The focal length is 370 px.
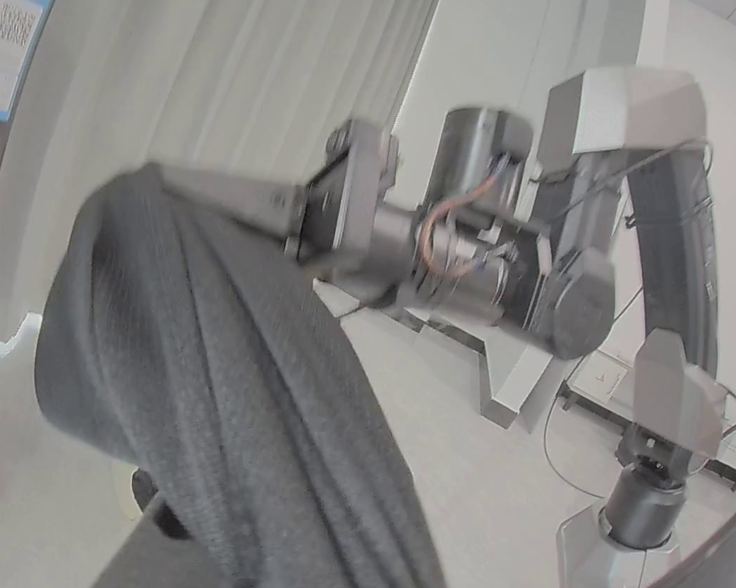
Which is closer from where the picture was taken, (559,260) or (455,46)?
(559,260)

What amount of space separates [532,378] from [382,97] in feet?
5.185

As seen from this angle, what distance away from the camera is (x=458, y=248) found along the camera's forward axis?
205 mm

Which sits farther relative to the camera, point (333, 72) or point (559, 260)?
point (333, 72)

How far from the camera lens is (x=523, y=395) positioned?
165.0 cm

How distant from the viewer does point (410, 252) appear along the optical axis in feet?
0.621

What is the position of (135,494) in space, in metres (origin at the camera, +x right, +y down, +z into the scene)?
(-0.290, 0.294, 0.416)

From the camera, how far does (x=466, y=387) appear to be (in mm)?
1949

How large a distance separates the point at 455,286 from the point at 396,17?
1902 mm

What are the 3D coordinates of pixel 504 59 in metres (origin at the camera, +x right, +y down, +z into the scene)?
(0.980, -1.437, 2.090)

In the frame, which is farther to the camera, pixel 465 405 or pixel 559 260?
pixel 465 405

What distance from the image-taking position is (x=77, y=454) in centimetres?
54.6

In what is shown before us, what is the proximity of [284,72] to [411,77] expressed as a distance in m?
1.455

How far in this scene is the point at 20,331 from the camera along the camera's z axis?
2.156 ft

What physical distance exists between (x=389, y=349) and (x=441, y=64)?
1.806 metres

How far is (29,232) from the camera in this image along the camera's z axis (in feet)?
1.765

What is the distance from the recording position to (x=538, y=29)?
200.5 cm

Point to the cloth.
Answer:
[247,402]
